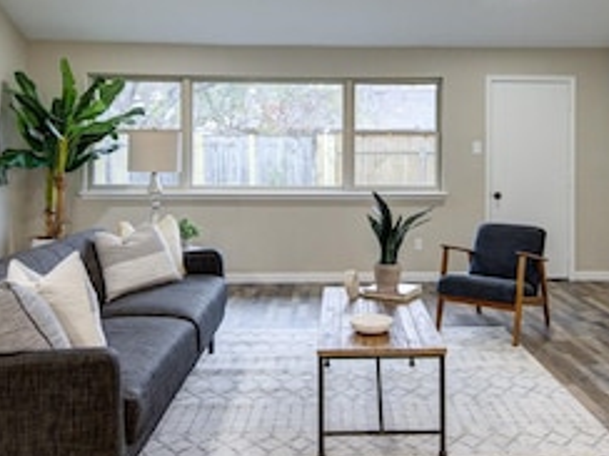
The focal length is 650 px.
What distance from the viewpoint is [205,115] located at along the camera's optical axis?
643cm

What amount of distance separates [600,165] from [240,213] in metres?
3.53

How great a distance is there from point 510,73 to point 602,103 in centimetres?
96

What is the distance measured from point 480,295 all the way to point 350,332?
1739 mm

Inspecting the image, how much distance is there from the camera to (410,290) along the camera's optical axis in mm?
3538

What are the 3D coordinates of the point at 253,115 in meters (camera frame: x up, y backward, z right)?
(1.15, -6.42, -0.47)

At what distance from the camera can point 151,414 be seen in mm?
2573

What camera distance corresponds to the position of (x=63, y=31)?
20.0 ft

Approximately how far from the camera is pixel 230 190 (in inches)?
253

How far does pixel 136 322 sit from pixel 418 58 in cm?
408

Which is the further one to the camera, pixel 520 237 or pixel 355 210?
pixel 355 210

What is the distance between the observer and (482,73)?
6150mm

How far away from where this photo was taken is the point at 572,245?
626 centimetres

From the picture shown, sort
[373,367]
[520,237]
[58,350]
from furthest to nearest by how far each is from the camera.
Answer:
[520,237], [373,367], [58,350]

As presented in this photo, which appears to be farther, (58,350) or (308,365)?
(308,365)

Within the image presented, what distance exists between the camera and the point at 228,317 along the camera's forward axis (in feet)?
16.8

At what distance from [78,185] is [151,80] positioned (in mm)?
1223

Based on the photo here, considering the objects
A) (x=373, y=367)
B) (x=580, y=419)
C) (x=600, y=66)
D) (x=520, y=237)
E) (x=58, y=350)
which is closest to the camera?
(x=58, y=350)

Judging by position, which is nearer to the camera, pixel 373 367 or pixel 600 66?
pixel 373 367

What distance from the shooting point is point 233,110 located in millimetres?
6418

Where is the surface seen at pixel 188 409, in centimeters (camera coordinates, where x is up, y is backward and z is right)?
(-85, -338, -54)

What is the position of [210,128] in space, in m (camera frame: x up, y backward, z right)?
(1.02, -6.44, -0.89)

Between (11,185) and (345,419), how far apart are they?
4.36m
